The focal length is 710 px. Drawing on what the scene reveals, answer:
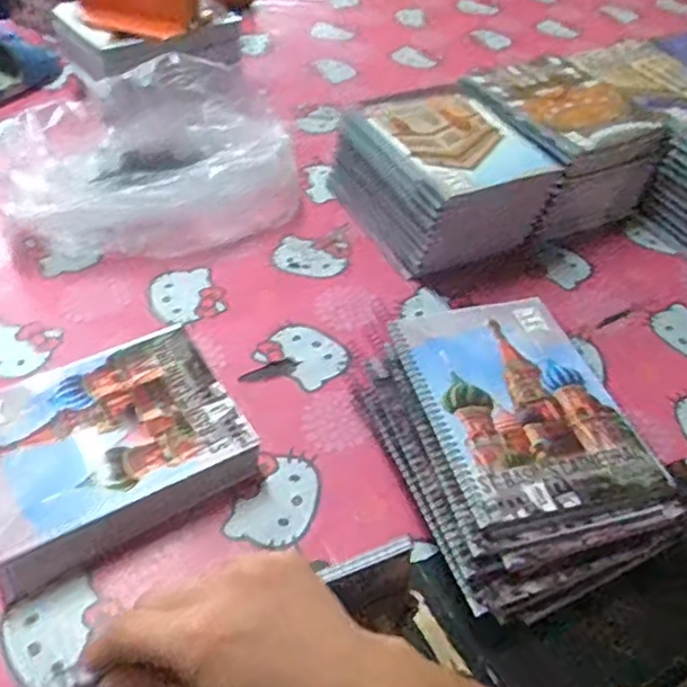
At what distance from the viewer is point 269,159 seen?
778 mm

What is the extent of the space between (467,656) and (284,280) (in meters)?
0.402

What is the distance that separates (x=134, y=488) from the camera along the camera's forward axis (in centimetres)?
51.6

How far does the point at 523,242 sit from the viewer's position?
0.779m

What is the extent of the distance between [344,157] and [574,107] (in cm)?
29.0

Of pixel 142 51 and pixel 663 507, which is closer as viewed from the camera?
pixel 663 507

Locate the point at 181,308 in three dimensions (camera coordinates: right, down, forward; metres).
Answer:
(-0.164, -0.036, 0.708)

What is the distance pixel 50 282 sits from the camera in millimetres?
717

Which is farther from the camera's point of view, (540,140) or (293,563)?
(540,140)

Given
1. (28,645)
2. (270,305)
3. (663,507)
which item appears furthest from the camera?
(270,305)

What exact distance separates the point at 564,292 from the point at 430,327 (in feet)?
0.824

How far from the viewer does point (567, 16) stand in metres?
1.543

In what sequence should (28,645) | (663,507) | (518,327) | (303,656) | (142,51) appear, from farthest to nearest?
(142,51)
(518,327)
(663,507)
(28,645)
(303,656)

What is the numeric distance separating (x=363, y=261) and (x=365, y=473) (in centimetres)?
27.2

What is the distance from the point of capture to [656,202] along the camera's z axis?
849mm

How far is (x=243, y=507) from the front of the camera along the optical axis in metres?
0.563

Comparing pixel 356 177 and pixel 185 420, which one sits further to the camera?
pixel 356 177

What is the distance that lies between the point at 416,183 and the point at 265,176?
17.9 centimetres

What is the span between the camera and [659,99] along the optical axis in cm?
88.4

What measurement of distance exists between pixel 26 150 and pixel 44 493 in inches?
15.45

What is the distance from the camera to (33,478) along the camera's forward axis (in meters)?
0.515

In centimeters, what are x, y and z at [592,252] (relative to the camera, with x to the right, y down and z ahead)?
(28.7, -10.5, 81.7)

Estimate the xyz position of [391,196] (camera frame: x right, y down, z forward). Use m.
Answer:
(0.051, -0.158, 0.749)
